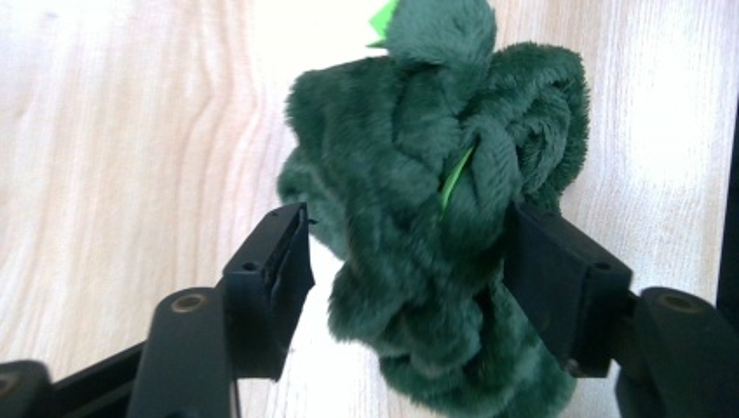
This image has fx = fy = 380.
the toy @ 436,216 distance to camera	89 millimetres
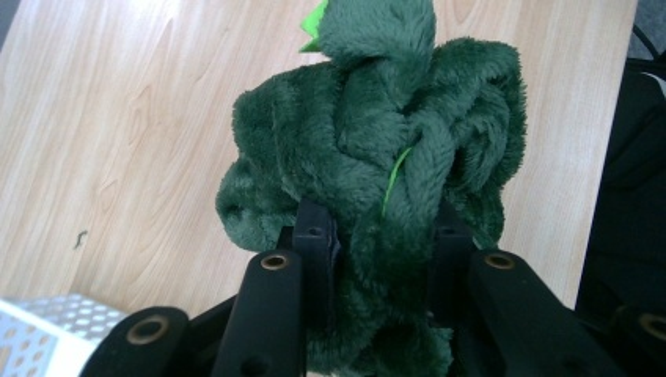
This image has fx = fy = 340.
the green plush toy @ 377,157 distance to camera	77 millimetres
